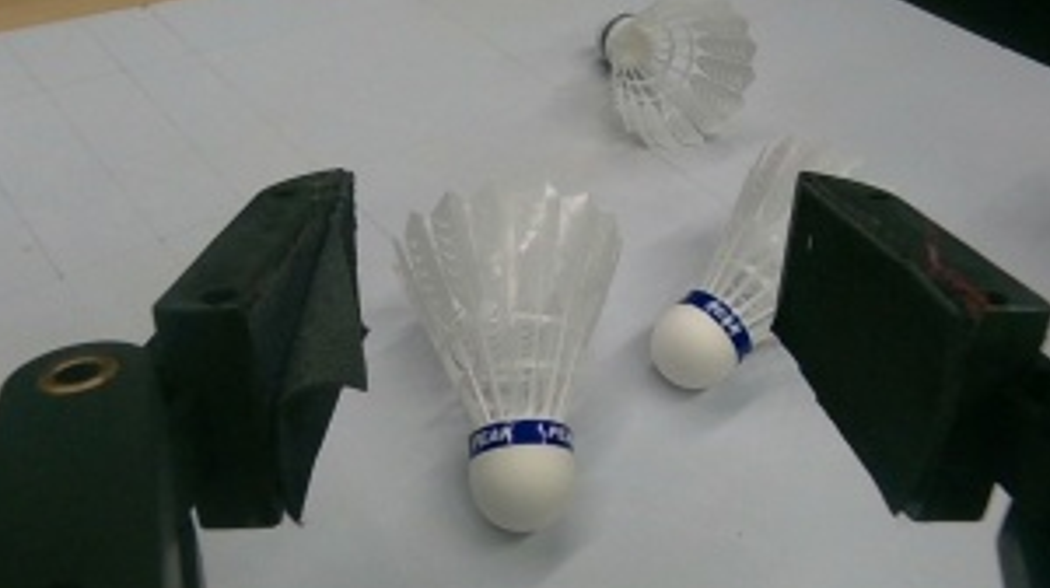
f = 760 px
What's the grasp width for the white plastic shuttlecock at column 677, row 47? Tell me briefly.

roughly 0.059 m

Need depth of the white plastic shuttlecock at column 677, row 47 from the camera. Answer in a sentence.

The depth is 0.325 m.

